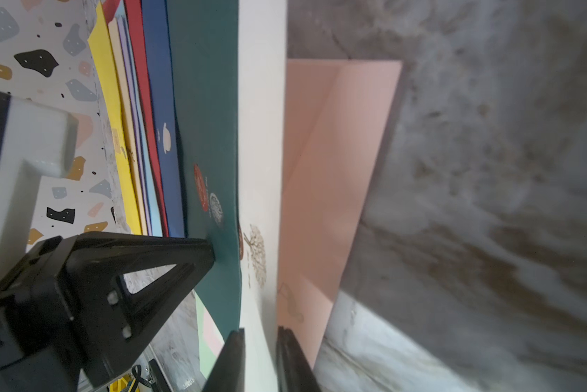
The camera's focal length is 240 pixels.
Is the cream envelope on the left or right of the gripper as seen in the photo? right
How much further along its pointing direction must the tool tip go to reach the level of the cream envelope, in m? 0.028
